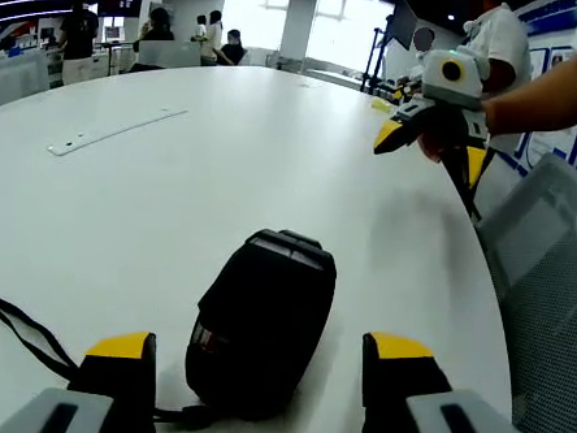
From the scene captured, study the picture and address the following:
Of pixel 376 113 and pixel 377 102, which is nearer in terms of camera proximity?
pixel 376 113

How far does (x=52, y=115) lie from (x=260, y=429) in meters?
0.655

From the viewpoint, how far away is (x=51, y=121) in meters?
0.366

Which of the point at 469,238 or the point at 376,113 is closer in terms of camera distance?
the point at 469,238

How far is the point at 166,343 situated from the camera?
0.457 feet

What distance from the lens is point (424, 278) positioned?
0.241m

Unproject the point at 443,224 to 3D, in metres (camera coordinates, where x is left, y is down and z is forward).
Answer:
(-0.222, 0.012, 0.347)

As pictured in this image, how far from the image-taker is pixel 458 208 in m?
0.412

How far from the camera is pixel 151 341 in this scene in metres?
0.094

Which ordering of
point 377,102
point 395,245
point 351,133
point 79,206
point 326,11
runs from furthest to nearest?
point 326,11 > point 377,102 > point 351,133 > point 395,245 > point 79,206

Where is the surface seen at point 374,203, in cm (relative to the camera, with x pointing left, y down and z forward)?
(-11.3, -1.7, 34.6)

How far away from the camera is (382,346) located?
98mm

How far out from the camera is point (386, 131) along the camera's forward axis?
0.252m

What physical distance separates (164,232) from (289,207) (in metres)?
0.132

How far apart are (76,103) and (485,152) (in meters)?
0.782

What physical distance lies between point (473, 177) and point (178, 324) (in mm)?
261

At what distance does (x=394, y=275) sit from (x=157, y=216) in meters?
0.224

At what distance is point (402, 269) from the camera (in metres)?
0.246

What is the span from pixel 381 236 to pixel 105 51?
3.969 m

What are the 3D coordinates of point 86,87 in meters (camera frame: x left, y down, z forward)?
(0.636, -0.410, 0.623)

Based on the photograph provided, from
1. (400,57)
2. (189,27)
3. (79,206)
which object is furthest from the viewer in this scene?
(189,27)

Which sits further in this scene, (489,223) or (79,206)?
(489,223)

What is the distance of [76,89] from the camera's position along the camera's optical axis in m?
0.600
